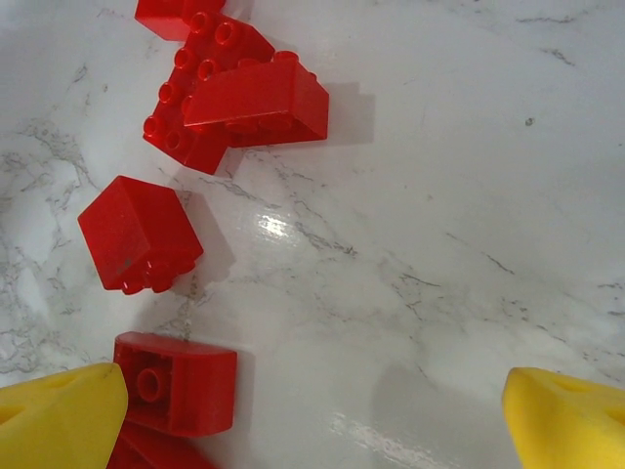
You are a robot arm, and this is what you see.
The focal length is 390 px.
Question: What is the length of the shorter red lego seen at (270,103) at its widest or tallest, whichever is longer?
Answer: approx. 2.1 inches

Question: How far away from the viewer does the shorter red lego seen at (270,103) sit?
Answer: approx. 5.2 inches

